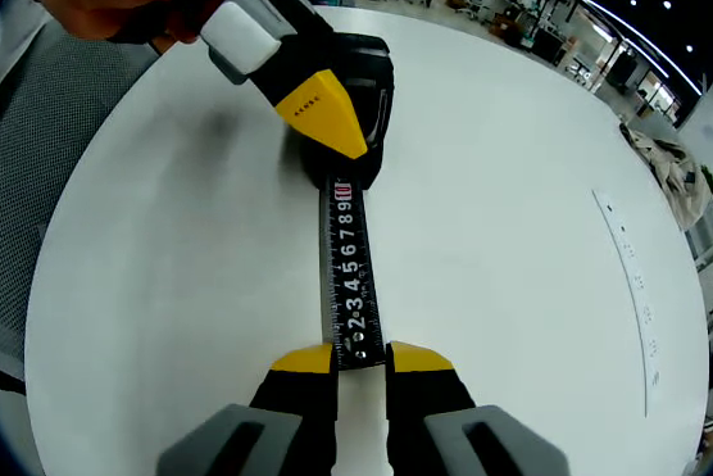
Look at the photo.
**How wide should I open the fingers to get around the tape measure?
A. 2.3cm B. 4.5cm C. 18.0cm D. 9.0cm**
A

